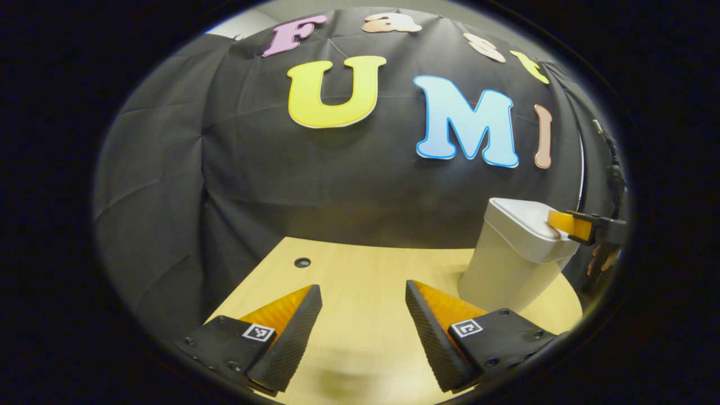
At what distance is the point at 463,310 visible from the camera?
0.266ft

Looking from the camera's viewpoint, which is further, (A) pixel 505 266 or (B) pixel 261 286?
(B) pixel 261 286

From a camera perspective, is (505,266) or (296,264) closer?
(505,266)

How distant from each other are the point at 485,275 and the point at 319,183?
56.1 cm

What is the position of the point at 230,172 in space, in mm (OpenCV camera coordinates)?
(-540, -170, 599)

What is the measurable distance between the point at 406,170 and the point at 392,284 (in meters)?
0.389

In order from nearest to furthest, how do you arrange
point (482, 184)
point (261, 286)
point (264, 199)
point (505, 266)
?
point (505, 266), point (261, 286), point (482, 184), point (264, 199)

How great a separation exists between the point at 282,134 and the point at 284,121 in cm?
5.6

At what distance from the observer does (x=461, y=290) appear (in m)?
0.392

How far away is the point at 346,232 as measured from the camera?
62.6cm

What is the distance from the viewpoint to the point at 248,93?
47.9cm

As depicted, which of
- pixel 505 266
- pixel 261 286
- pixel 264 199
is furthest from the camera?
pixel 264 199

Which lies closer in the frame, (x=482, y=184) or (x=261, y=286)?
(x=261, y=286)

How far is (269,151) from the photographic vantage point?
555mm

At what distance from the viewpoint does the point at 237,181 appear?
608 millimetres

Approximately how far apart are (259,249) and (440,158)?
83.7 cm

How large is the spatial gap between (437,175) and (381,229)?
279 mm

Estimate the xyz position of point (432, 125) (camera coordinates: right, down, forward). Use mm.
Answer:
(225, -289, 470)

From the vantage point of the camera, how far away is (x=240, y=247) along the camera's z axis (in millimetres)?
724

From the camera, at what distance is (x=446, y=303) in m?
0.094

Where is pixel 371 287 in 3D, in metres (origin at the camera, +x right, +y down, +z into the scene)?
(0.031, 0.246, 0.446)

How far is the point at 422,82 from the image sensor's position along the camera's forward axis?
425 millimetres

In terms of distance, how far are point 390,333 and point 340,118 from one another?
2.176ft
